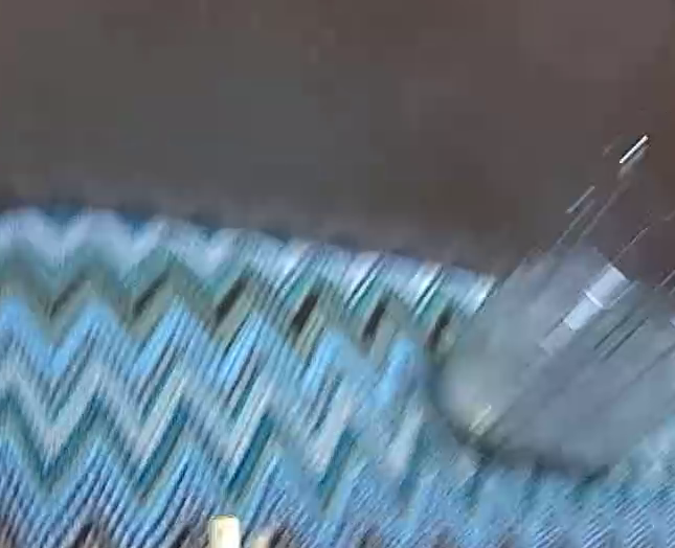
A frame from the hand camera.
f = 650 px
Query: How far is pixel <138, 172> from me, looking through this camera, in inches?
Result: ~14.6 in
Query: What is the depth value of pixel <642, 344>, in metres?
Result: ~0.306 m
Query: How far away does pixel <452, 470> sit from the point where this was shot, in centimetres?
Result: ~33.3 cm
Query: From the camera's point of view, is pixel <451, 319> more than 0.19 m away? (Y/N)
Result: Y
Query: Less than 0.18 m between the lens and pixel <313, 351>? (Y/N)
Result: N
